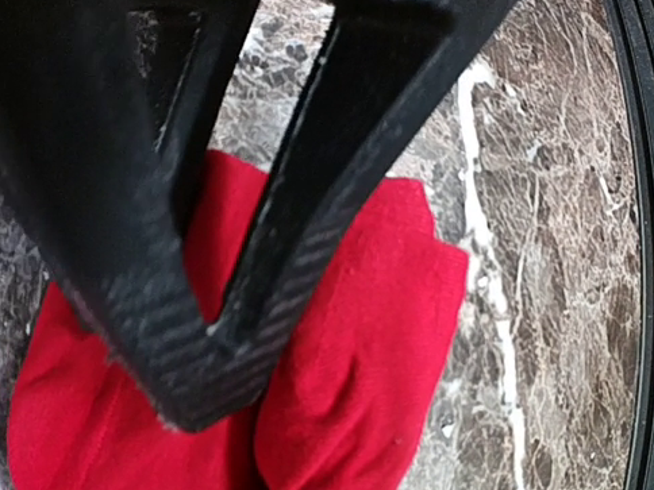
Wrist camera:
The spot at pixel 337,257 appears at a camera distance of 7.5cm.
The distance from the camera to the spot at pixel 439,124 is 13.0cm.
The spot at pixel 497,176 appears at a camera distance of 13.5cm.
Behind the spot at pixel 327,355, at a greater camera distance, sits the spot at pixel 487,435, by 4.8cm.
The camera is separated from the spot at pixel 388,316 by 7.4cm.
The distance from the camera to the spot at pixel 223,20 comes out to 7.3cm.
